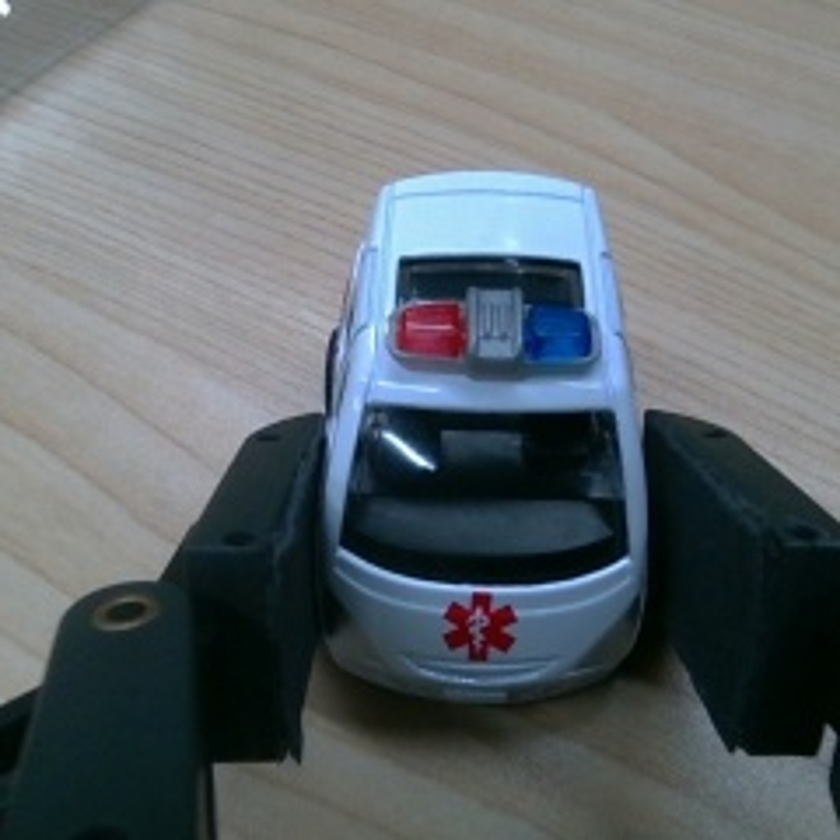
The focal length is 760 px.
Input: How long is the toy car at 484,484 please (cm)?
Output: 6.1
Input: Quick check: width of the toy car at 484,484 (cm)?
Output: 3.3
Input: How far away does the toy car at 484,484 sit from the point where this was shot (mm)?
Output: 79
